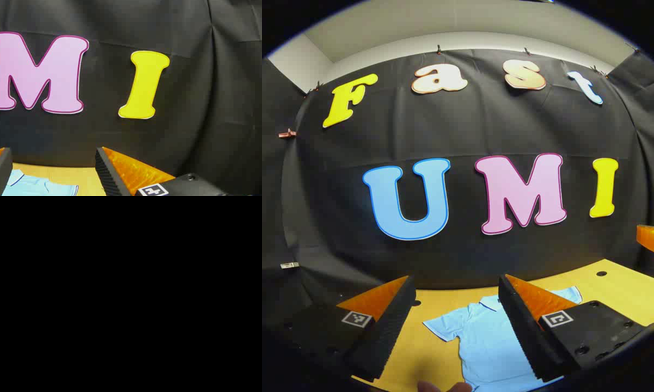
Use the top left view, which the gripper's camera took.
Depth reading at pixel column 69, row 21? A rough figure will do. 21 inches
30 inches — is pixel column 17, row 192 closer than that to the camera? yep
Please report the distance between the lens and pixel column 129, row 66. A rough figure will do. 25 inches
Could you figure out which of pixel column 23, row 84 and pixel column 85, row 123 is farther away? pixel column 85, row 123
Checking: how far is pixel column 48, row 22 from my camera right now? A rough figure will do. 19 inches
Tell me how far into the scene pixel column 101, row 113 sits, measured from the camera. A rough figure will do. 26 inches
